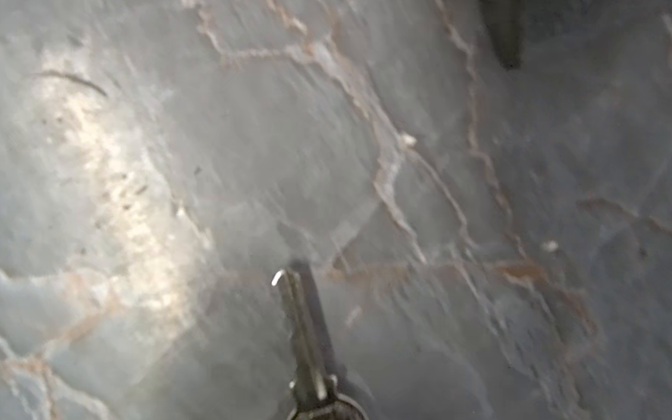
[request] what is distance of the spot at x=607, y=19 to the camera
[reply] 82 mm.
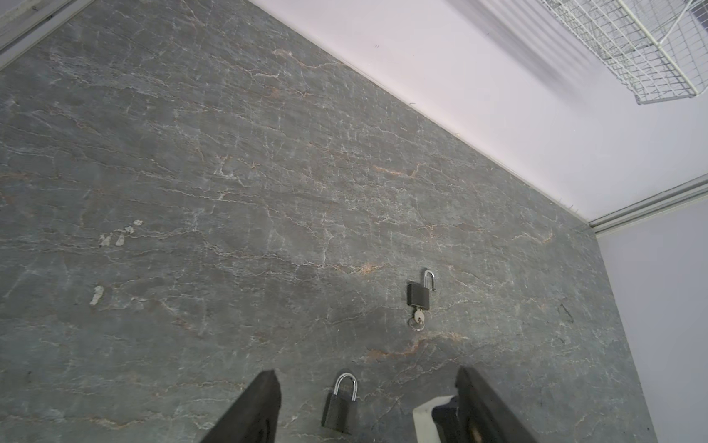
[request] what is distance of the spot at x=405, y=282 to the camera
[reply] 400 mm.
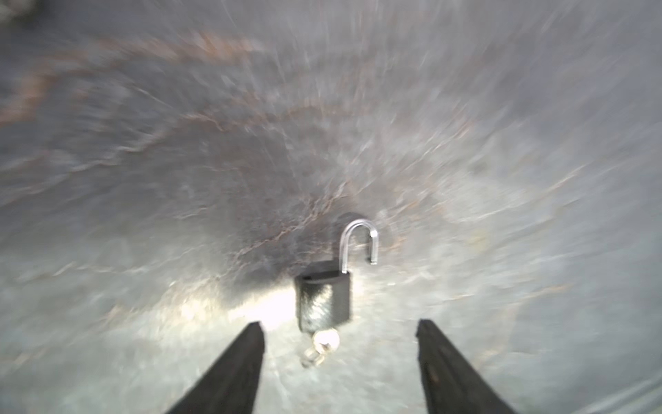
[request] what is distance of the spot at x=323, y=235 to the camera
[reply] 142 mm.
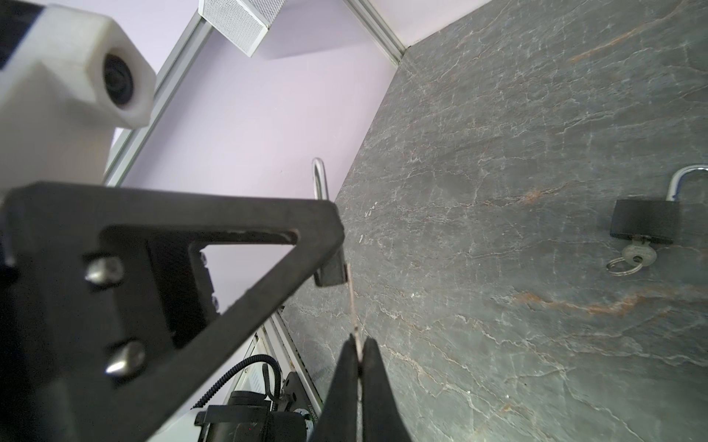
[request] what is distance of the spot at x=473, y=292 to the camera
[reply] 267 mm.
